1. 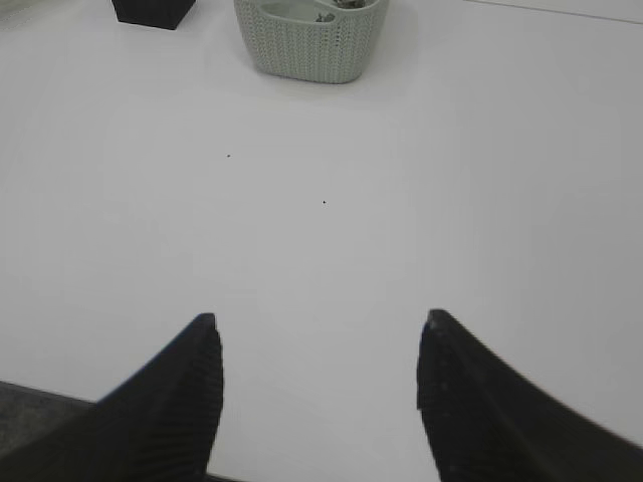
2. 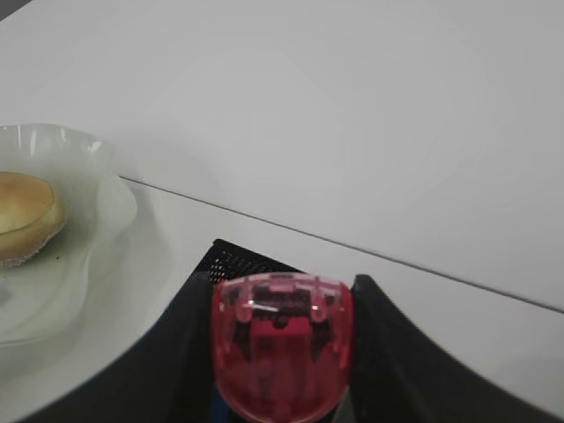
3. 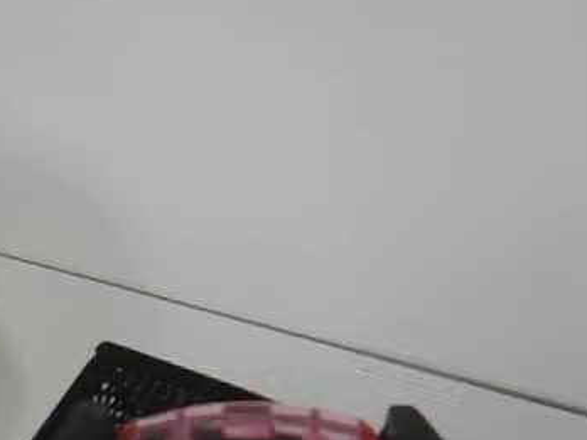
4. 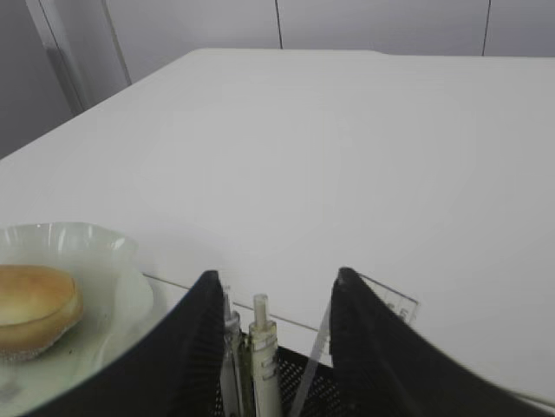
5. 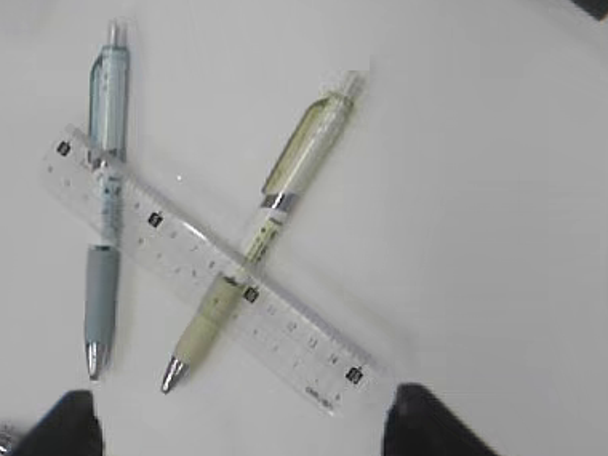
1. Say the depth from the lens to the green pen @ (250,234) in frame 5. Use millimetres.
It's 318 mm away.
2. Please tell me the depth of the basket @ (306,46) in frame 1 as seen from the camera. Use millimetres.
It's roughly 480 mm from the lens.
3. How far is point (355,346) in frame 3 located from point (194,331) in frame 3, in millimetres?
About 59 mm, straight-line.
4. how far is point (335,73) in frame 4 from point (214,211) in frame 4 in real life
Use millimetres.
About 391 mm apart.
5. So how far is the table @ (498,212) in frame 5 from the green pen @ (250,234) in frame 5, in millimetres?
Around 96 mm, point to point.
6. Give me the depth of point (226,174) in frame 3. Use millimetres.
355 mm.
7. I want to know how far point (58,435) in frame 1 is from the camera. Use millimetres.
I'd say 70 mm.
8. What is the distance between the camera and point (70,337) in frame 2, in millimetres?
The depth is 276 mm.
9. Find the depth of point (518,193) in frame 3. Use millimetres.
Maybe 326 mm.
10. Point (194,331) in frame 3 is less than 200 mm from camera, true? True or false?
false
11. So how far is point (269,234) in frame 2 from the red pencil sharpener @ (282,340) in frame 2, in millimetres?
It's about 211 mm.
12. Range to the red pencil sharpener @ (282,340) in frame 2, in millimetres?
Looks like 96 mm.
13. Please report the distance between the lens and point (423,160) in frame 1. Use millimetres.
459 mm.
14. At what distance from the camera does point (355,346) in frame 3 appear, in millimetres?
Looks like 285 mm.
